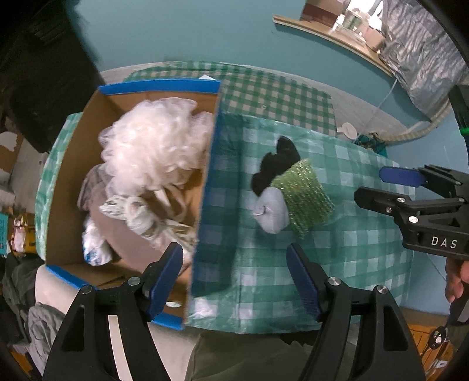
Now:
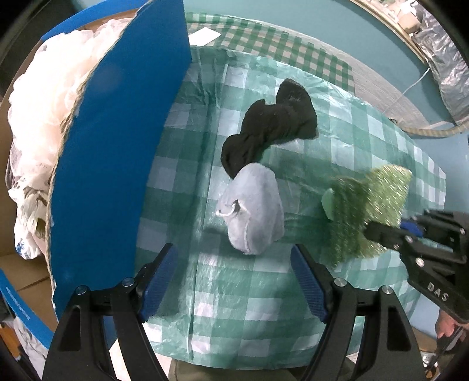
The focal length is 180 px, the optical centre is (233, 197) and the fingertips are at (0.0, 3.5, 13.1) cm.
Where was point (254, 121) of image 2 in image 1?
[267, 165]
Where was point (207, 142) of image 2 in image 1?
[241, 177]
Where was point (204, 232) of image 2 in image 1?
[245, 228]
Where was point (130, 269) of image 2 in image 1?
[199, 257]
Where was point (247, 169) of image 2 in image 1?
[266, 189]
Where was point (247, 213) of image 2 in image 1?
[271, 210]
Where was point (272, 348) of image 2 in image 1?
[294, 310]
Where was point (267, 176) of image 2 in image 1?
[278, 192]
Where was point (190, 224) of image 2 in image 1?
[236, 225]
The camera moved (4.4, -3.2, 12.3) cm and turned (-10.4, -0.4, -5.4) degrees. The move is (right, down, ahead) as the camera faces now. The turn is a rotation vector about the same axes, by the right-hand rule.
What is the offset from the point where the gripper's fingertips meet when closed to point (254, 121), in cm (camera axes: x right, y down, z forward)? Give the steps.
Same point in image 1: (267, 165)
Lens distortion: small
Without the rotation = (267, 165) rotated by (10.4, 0.4, 5.4) degrees = (275, 133)
Disparity in x = 275 − 254 = 21 px
Pixels from centre = 275 − 233 = 42 px
Depth = (focal length × move right − pixels from centre × move ahead) / disparity = (180 × 4.4 − 42 × 12.3) / 21 = (792 − 516.6) / 21 = 275.4 / 21 = 13.1 cm
Right of the camera ≈ 1.6 cm
Down from the camera ≈ -5.9 cm
Offset = (right, down, depth) − fingertips = (1.6, -5.9, 13.1) − (0.0, 3.5, 13.1) = (1.6, -9.4, 0.0) cm
Would closing now pinch that exact spot? no
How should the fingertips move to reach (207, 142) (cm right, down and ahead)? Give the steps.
Same point in image 1: (241, 177)
Lens distortion: small
Without the rotation = (241, 177) rotated by (10.4, 0.4, 5.4) degrees = (246, 144)
Disparity in x = 246 − 207 = 39 px
Pixels from centre = 246 − 233 = 13 px
Depth = (focal length × move right − pixels from centre × move ahead) / disparity = (180 × 4.4 − 13 × 12.3) / 39 = (792 − 159.9) / 39 = 632.1 / 39 = 16.2 cm
Right of the camera ≈ -2.4 cm
Down from the camera ≈ -5.2 cm
Offset = (right, down, depth) − fingertips = (-2.4, -5.2, 16.2) − (0.0, 3.5, 13.1) = (-2.4, -8.7, 3.1) cm
Would closing now pinch that exact spot? no
